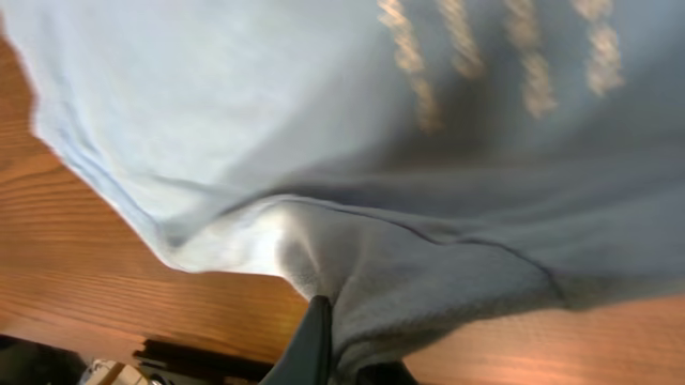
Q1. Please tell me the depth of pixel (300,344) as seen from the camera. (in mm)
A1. 67mm.

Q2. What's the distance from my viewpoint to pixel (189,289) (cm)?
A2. 27.9cm.

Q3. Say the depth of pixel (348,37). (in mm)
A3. 139mm.

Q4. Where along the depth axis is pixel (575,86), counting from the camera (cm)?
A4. 12.1cm.

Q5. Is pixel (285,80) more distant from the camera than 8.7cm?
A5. Yes.

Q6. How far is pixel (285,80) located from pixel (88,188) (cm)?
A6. 20.1cm.

